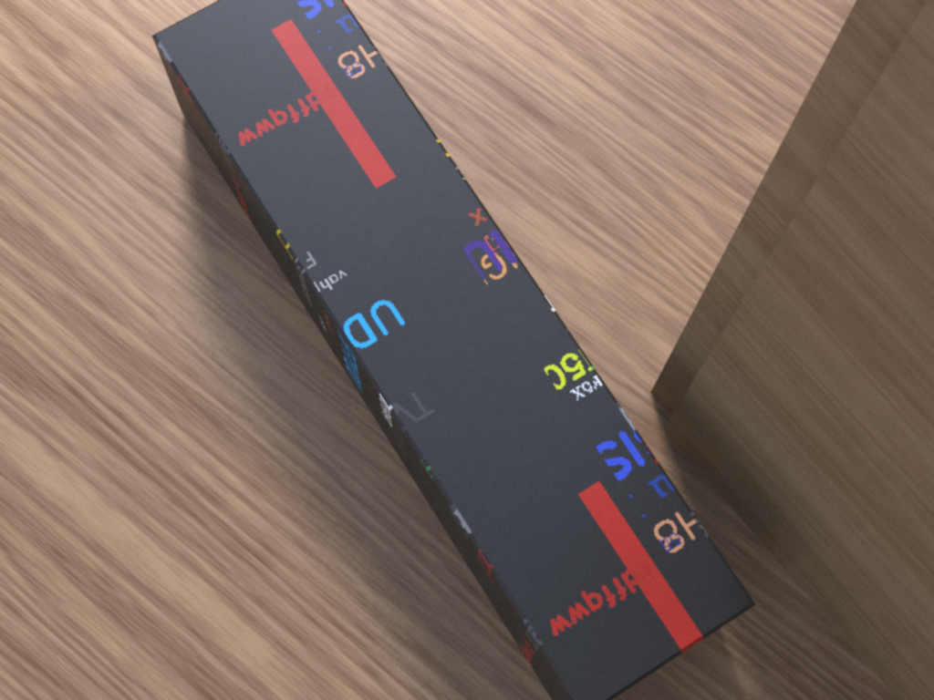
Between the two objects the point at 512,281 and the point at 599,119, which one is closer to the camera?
the point at 512,281

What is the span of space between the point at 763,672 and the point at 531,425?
0.272ft

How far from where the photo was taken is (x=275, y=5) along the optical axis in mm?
327

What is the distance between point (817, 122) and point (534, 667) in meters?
0.161

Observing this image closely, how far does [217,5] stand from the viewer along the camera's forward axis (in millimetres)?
327

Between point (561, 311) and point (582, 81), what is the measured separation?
6.3cm

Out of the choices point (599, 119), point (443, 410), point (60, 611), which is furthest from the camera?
point (599, 119)

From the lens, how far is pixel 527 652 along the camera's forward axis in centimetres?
31.4

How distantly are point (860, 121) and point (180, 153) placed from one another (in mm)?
218

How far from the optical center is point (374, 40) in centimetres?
37.0

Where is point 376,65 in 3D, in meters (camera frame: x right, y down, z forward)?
(-0.020, -0.064, 0.323)

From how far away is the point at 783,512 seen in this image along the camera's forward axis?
307 millimetres

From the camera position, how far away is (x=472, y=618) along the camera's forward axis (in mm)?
328

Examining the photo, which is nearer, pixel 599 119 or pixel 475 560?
pixel 475 560

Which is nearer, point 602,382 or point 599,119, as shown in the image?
point 602,382

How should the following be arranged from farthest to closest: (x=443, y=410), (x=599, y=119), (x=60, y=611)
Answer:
(x=599, y=119), (x=60, y=611), (x=443, y=410)

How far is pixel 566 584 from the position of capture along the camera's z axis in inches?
11.42

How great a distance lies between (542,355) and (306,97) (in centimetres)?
7.9

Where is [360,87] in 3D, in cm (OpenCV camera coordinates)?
(-2.4, -5.9, 32.2)

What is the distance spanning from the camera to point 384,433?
339 millimetres

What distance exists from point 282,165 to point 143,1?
3.44 inches

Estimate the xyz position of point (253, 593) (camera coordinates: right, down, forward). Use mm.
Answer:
(-49, 56, 329)

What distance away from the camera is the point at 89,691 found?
322 mm
